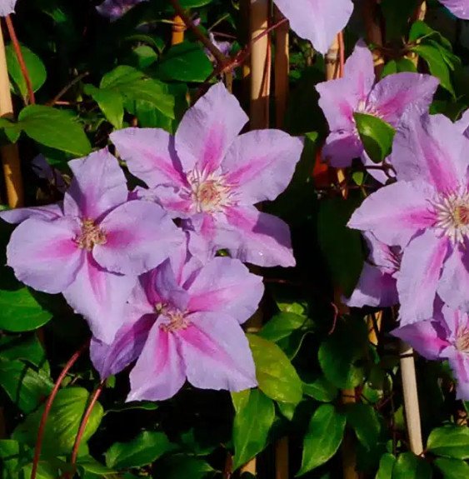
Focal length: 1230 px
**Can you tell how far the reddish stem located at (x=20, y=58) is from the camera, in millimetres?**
888

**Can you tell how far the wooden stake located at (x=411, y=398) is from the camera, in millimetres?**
1027

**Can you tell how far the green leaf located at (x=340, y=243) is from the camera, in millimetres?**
898

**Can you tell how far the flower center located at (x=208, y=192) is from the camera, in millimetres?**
869

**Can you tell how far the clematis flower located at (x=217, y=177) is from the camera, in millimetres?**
882

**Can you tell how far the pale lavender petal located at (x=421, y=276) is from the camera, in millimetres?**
843

